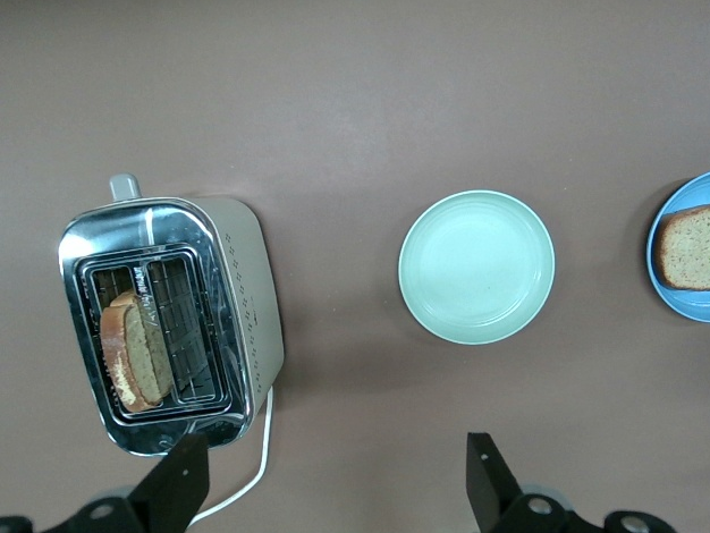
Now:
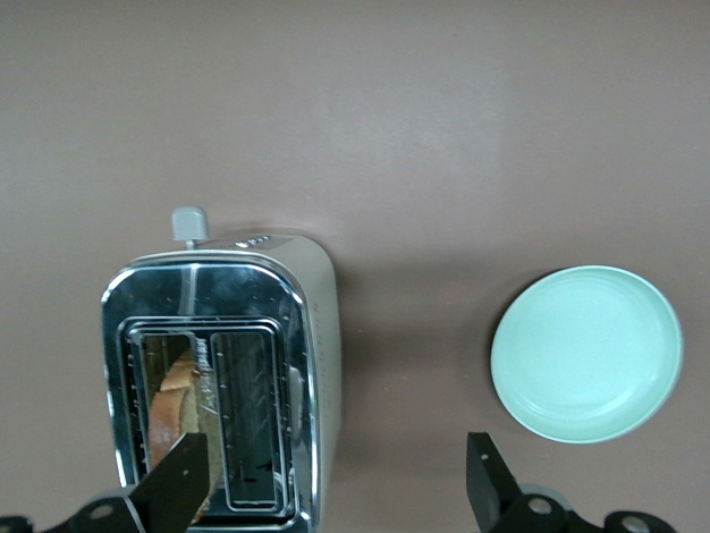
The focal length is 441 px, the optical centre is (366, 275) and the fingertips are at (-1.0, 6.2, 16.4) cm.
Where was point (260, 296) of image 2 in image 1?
[176, 227]
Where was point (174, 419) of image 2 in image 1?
[119, 323]
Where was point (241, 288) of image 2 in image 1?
[161, 223]
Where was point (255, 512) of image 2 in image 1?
[199, 403]
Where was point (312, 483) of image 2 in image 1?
[240, 373]
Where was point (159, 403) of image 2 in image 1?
[106, 313]
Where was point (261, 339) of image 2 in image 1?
[184, 263]
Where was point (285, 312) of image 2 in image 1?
[197, 237]
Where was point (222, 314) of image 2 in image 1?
[150, 245]
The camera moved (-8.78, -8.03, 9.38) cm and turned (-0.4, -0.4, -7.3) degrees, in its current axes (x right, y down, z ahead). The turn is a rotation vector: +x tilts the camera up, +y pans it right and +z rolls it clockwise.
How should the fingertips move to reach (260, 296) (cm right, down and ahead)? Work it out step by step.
In image 1: (176, 227)
Lens distortion: small
Corrected for the turn = (176, 227) rotated by (0.4, 0.4, 7.3) degrees = (187, 201)
Disparity in y = 201 - 296 = -95 px
Pixels from centre = 201 - 275 = -74 px
Depth = (focal length * move down - pixels from centre * move ahead) / disparity = (441 * (-8.03) - (-74) * 9.38) / (-95) = (-3541.23 - (-694.12)) / (-95) = -2847.11 / (-95) = 30.0 cm
Right of the camera = (x - centre x) * depth / focal length = (260 - 366) * 30.0 / 441 = -7.2 cm
Down from the camera = (y - centre y) * depth / focal length = (296 - 275) * 30.0 / 441 = 1.4 cm
From the fingertips = (right, down, depth) - fingertips = (-7.2, 1.4, 30.0) - (-1.0, 6.2, 16.4) = (-6.2, -4.8, 13.6) cm
Between the fingers? no
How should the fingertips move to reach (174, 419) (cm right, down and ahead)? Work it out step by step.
In image 1: (119, 323)
Lens distortion: small
Corrected for the turn = (119, 323) rotated by (0.4, 0.4, 7.3) degrees = (119, 288)
Disparity in y = 288 - 419 = -131 px
Pixels from centre = 288 - 275 = 13 px
Depth = (focal length * move down - pixels from centre * move ahead) / disparity = (441 * (-8.03) - 13 * 9.38) / (-131) = (-3541.23 - 121.94) / (-131) = -3663.17 / (-131) = 28.0 cm
Right of the camera = (x - centre x) * depth / focal length = (174 - 366) * 28.0 / 441 = -12.2 cm
Down from the camera = (y - centre y) * depth / focal length = (419 - 275) * 28.0 / 441 = 9.1 cm
From the fingertips = (right, down, depth) - fingertips = (-12.2, 9.1, 28.0) - (-1.0, 6.2, 16.4) = (-11.2, 2.9, 11.6) cm
Between the fingers? no
